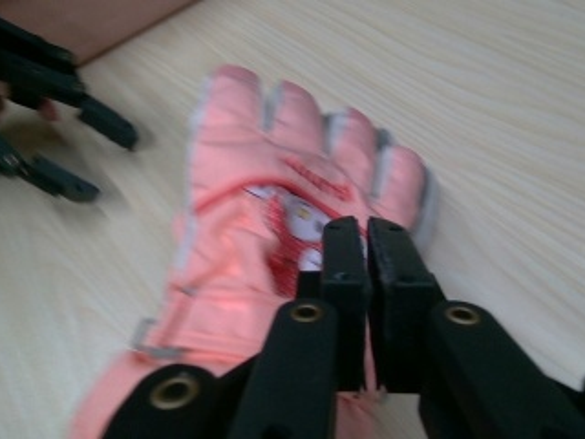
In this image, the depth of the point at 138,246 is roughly 257 mm.
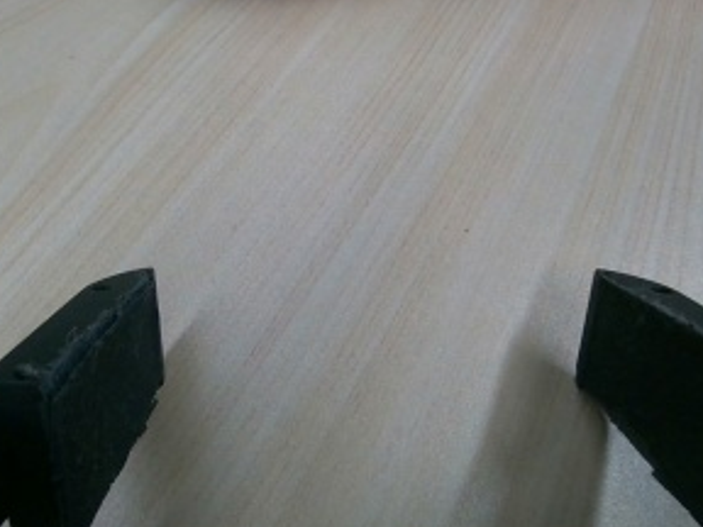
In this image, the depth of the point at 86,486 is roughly 63 mm.
